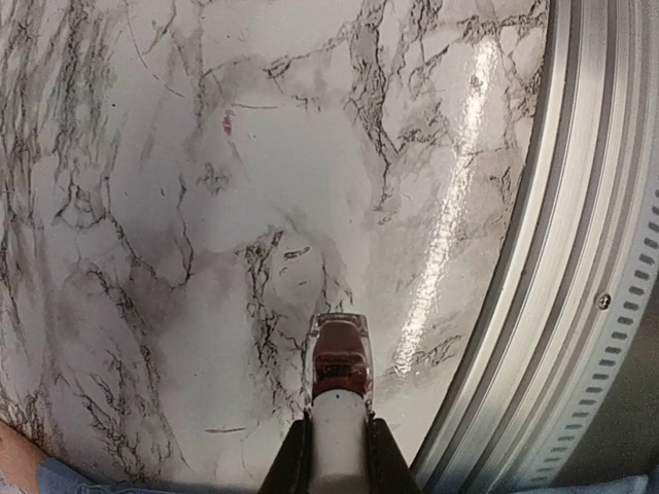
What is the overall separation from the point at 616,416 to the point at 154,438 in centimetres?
34.6

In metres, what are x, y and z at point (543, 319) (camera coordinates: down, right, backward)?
(0.037, 0.118, -0.172)

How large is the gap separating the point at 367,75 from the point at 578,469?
1.075ft

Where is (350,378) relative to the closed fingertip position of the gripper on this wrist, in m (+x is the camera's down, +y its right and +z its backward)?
(-0.017, 0.003, -0.004)

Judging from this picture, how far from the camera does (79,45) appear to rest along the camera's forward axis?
5.53 inches

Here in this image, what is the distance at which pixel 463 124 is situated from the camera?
14.9 centimetres

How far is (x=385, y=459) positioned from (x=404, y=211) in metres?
0.114

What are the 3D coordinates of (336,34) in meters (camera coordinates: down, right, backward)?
(-0.103, 0.000, -0.141)

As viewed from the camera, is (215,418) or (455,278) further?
(215,418)

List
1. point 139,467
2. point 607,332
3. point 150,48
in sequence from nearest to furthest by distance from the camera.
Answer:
point 150,48
point 607,332
point 139,467

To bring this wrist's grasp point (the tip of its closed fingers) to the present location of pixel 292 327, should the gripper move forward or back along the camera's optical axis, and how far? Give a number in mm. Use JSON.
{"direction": "forward", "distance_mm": 80}

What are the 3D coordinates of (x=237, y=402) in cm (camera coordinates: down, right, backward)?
(8.7, -5.8, -18.5)

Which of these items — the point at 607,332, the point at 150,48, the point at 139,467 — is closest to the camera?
the point at 150,48

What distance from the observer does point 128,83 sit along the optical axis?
0.147m

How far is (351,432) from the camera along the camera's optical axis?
3.18 inches

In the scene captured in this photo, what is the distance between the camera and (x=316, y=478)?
0.207 feet

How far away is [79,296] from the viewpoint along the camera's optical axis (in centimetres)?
17.4

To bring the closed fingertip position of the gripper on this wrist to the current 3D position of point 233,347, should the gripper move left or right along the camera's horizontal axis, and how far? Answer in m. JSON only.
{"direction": "left", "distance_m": 0.056}

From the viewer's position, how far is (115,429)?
7.74 inches

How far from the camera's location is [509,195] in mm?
156

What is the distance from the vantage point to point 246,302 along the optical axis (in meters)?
0.171

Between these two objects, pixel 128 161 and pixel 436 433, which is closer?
pixel 128 161

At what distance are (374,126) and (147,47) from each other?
0.127m

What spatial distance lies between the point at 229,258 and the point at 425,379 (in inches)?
4.82

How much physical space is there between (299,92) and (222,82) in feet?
0.125

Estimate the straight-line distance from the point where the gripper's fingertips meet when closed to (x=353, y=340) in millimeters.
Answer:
30

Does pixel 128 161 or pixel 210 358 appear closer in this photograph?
pixel 128 161
